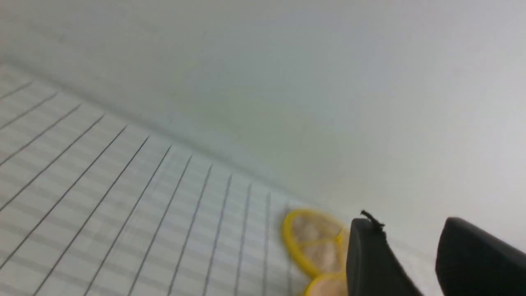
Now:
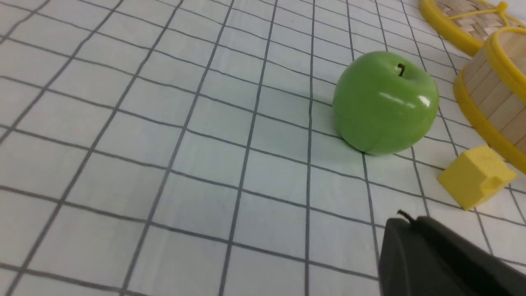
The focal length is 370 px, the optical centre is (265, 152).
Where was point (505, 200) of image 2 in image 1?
out of view
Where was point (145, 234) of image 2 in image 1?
out of view
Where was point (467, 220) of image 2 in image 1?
out of view
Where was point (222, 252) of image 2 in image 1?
out of view
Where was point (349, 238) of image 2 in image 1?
out of view
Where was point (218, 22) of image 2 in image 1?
[100, 265]
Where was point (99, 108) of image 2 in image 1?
out of view
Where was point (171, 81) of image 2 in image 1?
out of view
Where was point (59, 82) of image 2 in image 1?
out of view
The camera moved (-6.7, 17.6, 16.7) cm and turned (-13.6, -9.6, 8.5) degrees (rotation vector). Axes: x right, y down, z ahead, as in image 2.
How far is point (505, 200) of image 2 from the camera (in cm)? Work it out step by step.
Match in image 1: out of view, so can't triangulate
Depth by eye: about 31.8 cm
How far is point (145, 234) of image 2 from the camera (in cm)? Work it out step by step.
Match in image 1: out of view, so can't triangulate
Depth by eye: about 20.2 cm
